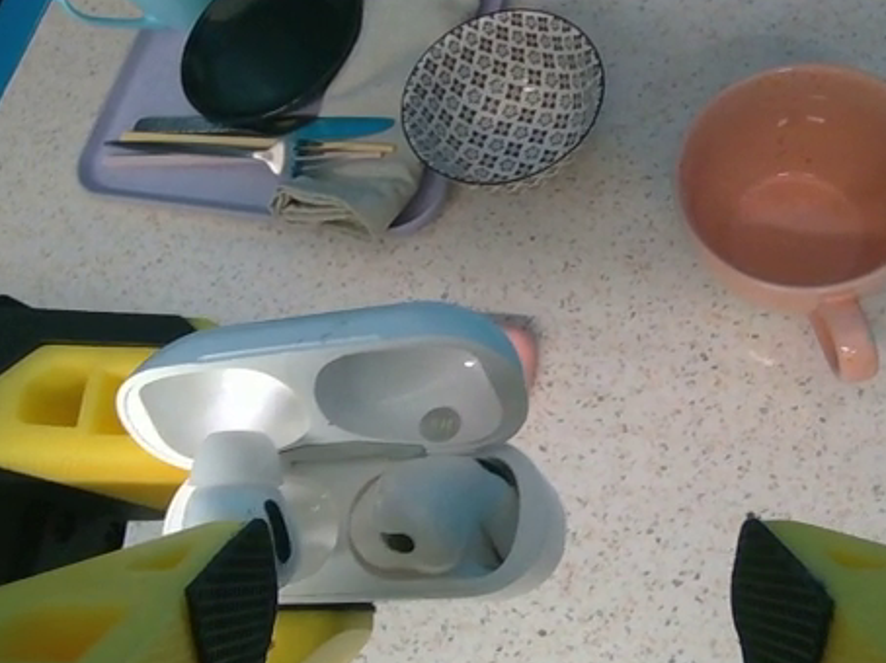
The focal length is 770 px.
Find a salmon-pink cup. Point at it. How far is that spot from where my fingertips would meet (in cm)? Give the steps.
Where the fingertips would meet: at (502, 558), depth ≈ 9.3 cm
Salmon-pink cup: at (810, 190), depth ≈ 41.2 cm
Forward = object depth − fingertip depth = 41.2 − 9.3 = 31.9 cm
Right of the fingertips ≈ 17.2 cm
Down from the fingertips ≈ -8.1 cm
Straight-line distance = √(forward² + right² + down²) = √(31.9² + 17.2² + (-8.1)²) = 37.1 cm
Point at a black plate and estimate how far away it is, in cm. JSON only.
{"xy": [270, 34], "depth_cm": 56.0}
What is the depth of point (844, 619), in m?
0.065
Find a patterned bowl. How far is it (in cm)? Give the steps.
Position in the image: (504, 96)
Edge pixels: (402, 98), (602, 98)
Size in the image = 602 − 402 = 200 px
Physical size ≈ 11.6 cm
Distance from the camera = focal length × physical size ÷ size in the image = 770 × 11.6 ÷ 200 = 44.7 cm
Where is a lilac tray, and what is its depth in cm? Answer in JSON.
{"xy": [108, 160], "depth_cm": 57.9}
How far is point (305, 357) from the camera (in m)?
0.100
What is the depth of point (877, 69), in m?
0.436
